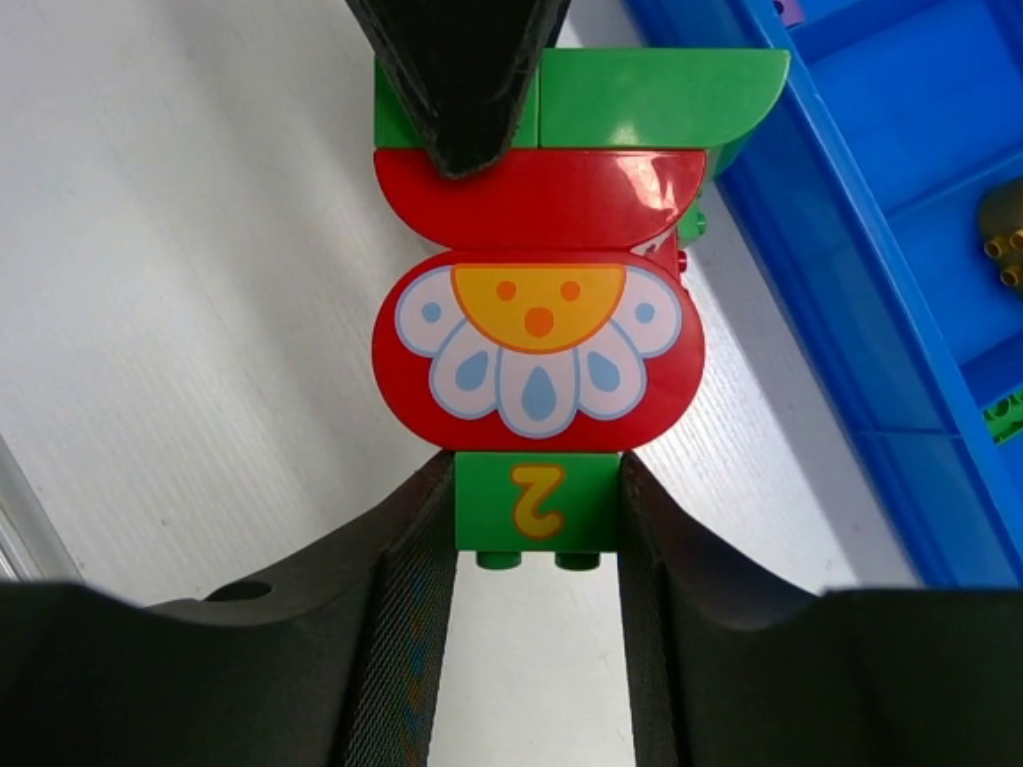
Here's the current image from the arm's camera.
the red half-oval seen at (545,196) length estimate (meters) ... 0.06
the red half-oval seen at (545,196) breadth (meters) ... 0.02
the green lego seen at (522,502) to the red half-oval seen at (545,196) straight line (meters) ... 0.06
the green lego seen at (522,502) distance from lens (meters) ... 0.13
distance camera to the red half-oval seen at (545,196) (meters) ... 0.13
